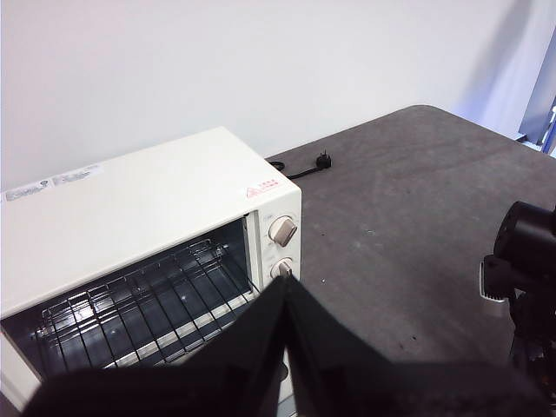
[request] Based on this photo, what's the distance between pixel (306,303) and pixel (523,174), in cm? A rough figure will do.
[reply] 90
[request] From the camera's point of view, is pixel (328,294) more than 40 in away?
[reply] nope
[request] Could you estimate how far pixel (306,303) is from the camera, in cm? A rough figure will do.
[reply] 11
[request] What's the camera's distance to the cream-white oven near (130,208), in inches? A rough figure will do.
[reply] 18
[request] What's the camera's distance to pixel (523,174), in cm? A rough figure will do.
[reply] 85
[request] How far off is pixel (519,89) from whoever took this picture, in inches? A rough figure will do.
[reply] 57
